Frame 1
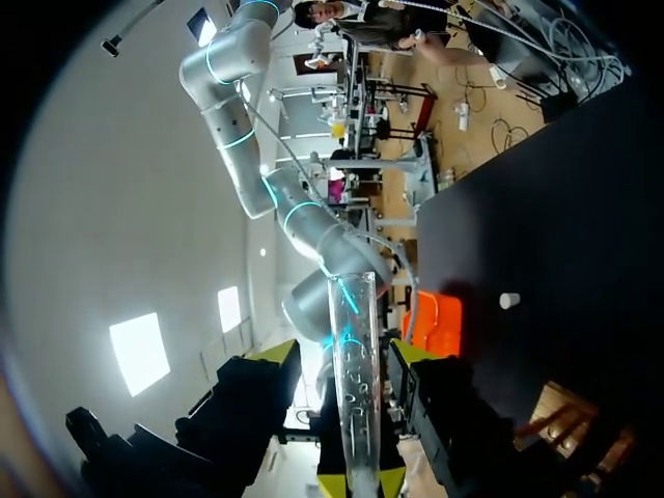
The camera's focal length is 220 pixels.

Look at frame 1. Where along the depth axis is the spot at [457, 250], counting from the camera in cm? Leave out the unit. 42.2
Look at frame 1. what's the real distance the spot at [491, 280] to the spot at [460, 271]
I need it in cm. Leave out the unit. 10.3
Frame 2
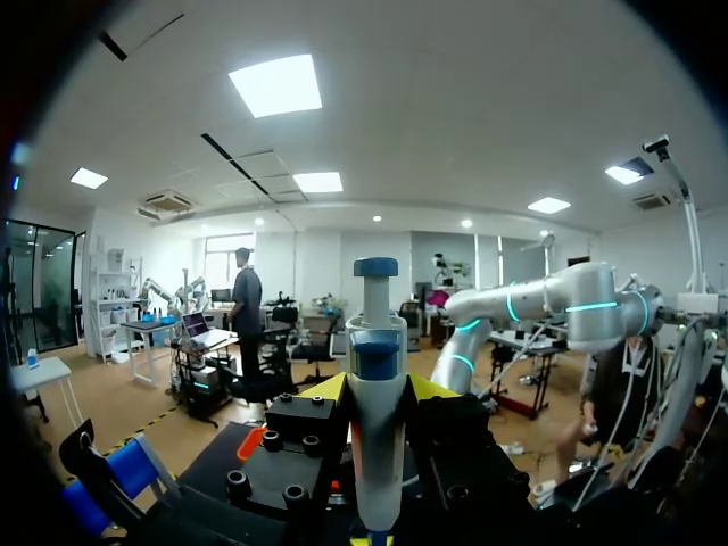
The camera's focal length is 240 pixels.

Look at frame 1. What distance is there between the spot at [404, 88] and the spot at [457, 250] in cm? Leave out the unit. 214.5
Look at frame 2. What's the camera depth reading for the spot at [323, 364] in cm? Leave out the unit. 338.3
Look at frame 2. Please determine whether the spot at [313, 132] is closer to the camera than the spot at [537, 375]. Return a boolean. True
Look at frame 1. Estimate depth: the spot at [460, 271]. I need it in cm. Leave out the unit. 40.9
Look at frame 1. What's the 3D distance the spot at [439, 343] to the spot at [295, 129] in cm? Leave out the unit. 629.5
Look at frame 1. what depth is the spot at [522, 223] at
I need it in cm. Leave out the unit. 22.5
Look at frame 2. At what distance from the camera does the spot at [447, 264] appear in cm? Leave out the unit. 233.3
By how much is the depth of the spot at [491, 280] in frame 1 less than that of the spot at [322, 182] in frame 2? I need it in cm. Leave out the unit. 263.7
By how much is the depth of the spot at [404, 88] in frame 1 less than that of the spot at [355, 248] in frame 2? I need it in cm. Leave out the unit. 360.1
